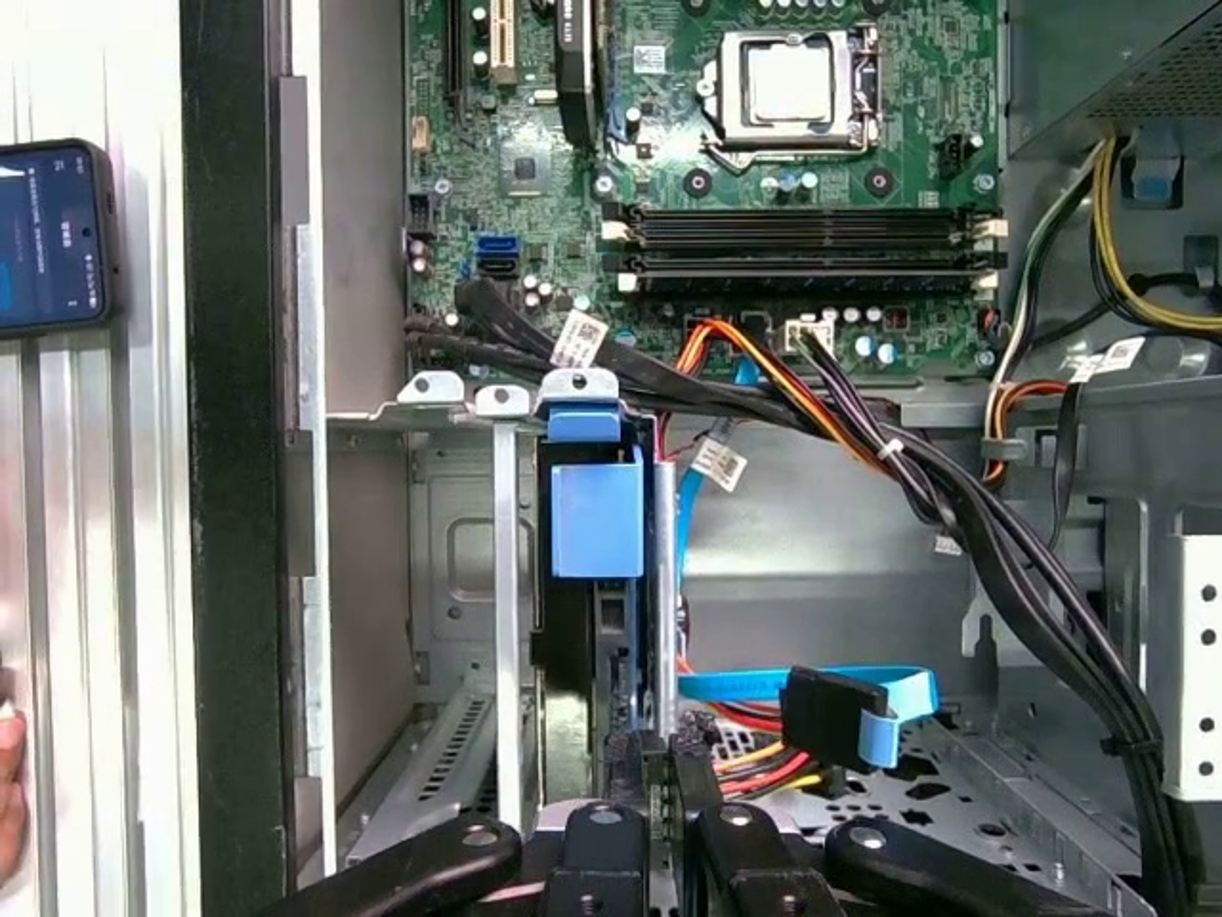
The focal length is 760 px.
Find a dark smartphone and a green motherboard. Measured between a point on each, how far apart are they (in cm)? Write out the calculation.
Dark smartphone: pixel (58, 186), depth ≈ 31.7 cm
Green motherboard: pixel (493, 170), depth ≈ 31.1 cm
Offset in the image plane ≈ 18.6 cm
Depth offset = 31.7 − 31.1 = 0.6 cm
Total distance = √(offset in the image plane² + depth offset²) = √(18.6² + 0.6²) = 18.6 cm
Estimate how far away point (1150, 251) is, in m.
0.321
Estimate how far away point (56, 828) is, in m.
0.340
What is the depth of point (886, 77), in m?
0.310
